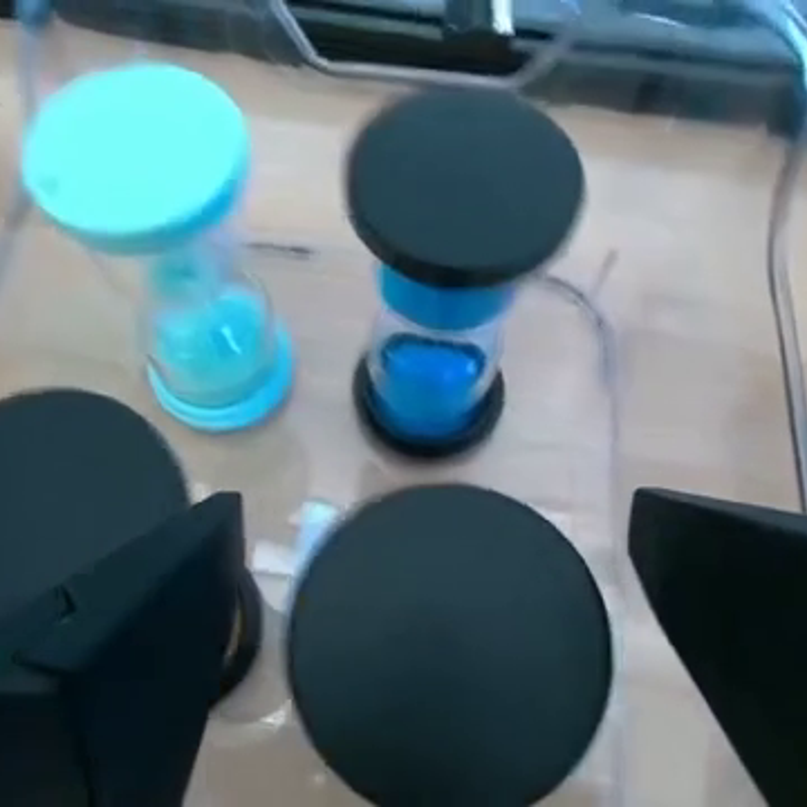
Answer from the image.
Operator: Which would survive longer if the image were gradually cropped from the right: the blue-sand timer at <462, 191> or the teal-capped timer at <144, 155>?
Robot: The teal-capped timer.
Operator: If you subtract the horizontal image position of the teal-capped timer at <144, 155> from that of the blue-sand timer at <462, 191>, measured from the left edge, is the result positive?
Robot: Yes.
Operator: In image coordinates where y increases downward, which object has the bigger y value: the blue-sand timer at <462, 191> or the black-capped sand timer at <447, 617>?
Robot: The black-capped sand timer.
